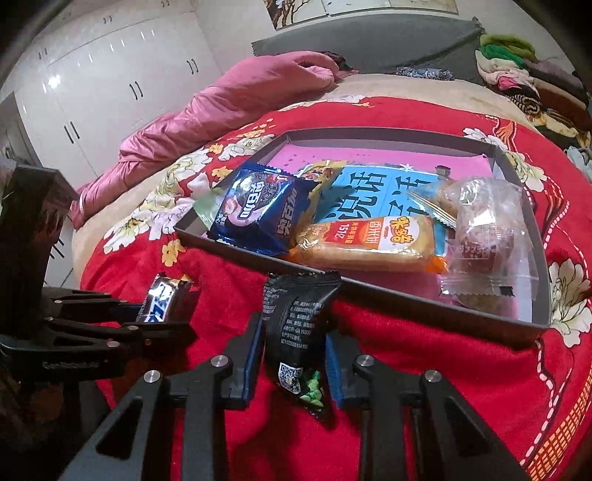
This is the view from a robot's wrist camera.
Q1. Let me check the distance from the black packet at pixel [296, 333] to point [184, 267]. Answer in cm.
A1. roughly 14.2 cm

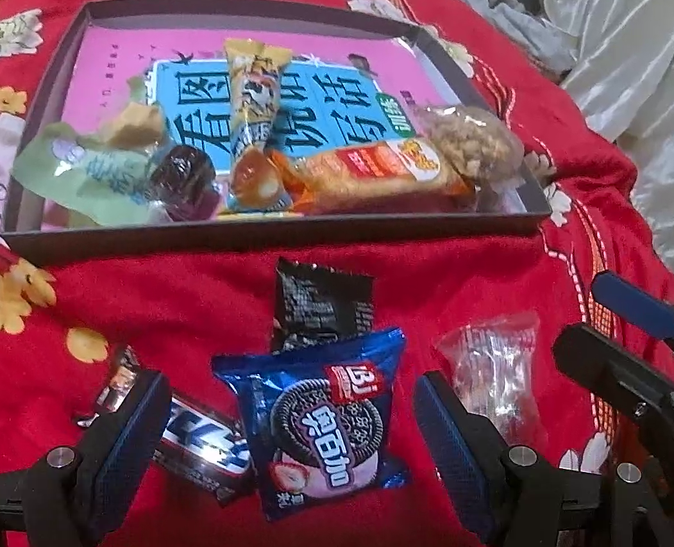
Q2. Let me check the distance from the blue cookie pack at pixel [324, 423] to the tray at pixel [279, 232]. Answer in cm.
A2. roughly 7.9 cm

